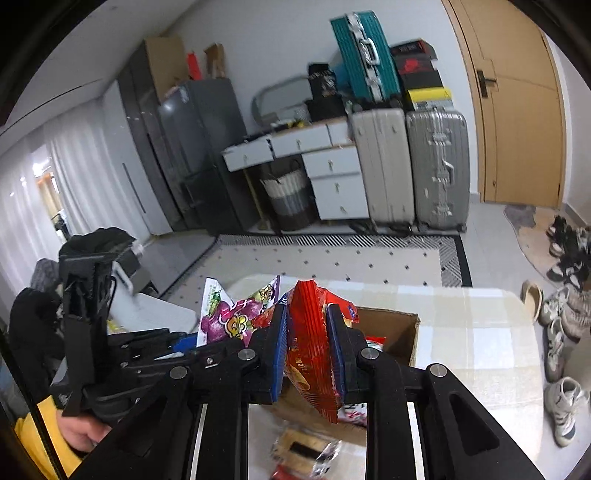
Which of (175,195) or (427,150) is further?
(175,195)

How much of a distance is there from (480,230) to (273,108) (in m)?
1.808

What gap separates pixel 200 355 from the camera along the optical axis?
0.402ft

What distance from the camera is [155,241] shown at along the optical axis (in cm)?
280.1

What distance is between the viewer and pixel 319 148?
128.4cm

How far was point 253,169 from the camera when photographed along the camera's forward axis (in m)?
1.696

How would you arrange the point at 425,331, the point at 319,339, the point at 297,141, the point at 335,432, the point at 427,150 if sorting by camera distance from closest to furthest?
the point at 319,339 → the point at 335,432 → the point at 425,331 → the point at 427,150 → the point at 297,141

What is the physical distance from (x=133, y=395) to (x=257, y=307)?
0.396ft

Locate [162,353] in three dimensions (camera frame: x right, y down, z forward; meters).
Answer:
(-0.095, 0.064, 0.118)

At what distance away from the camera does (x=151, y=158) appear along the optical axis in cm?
195.6

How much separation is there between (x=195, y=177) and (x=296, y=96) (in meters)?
1.119

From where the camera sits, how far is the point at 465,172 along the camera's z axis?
0.964m

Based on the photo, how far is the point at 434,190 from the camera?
111.0 centimetres

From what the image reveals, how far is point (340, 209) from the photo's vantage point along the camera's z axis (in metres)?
1.499

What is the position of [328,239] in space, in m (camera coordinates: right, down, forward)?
(0.150, -0.116, 1.514)

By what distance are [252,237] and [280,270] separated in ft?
2.090

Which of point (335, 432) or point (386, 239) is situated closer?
point (335, 432)

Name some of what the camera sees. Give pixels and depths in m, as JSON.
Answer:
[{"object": "red chip bag", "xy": [308, 332], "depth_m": 0.099}]
